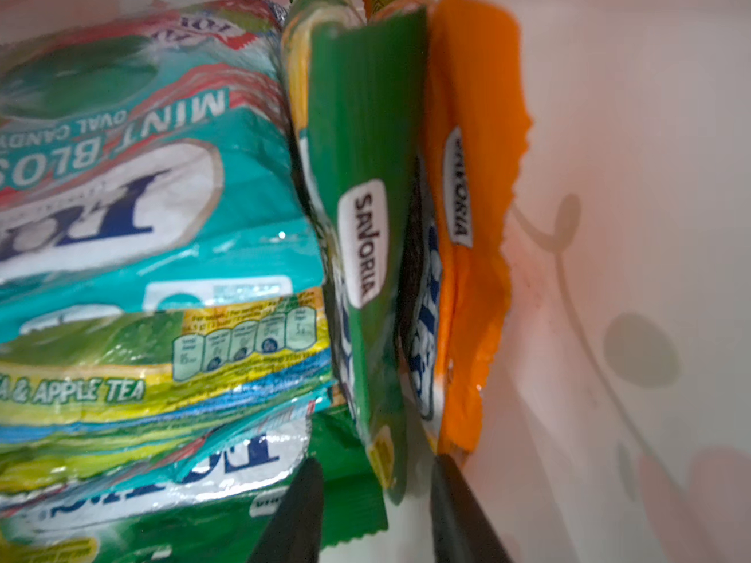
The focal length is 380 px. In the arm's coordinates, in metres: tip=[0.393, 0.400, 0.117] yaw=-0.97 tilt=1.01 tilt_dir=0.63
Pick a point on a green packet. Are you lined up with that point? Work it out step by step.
Green packet: pixel (143, 556)
Spot straight below the gripper: (379, 483)
Gap right in the image ≈ -0.080 m
Gap up in the image ≈ -0.019 m
Image right, in the arm's axes = (cos(yaw), sin(yaw)) = (cos(-0.97), sin(-0.97)) = (0.565, -0.825)
Image up, in the arm's axes = (-sin(yaw), cos(yaw)) = (0.825, 0.565)
Move = gap right * image right + gap up * image up = -0.080 * (0.565, -0.825) + (-0.019) * (0.825, 0.565) = (-0.061, 0.055) m
Goal = tip + move = (0.393, 0.400) + (-0.061, 0.055) = (0.332, 0.455) m
Distance to move = sqrt((-0.061)^2 + 0.055^2) = 0.082 m
Lined up (within 0.02 m)? 0.082 >= 0.02, so no
